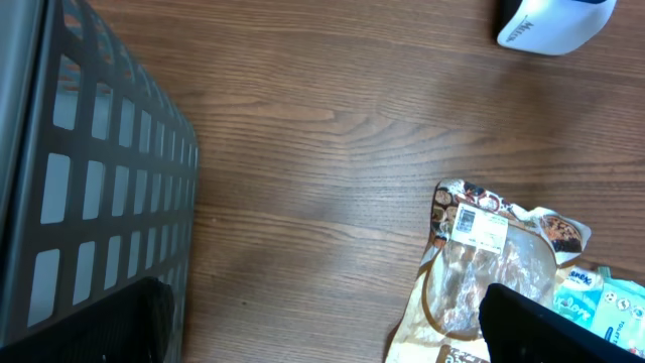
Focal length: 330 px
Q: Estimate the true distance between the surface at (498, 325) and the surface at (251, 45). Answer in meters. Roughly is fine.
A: 0.36 m
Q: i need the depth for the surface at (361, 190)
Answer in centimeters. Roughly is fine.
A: 36 cm
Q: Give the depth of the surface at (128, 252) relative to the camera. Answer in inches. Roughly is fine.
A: 7 in
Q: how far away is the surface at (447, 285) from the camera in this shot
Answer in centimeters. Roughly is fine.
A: 33 cm
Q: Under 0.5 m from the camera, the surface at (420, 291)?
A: Yep
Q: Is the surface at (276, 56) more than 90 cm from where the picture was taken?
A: Nope
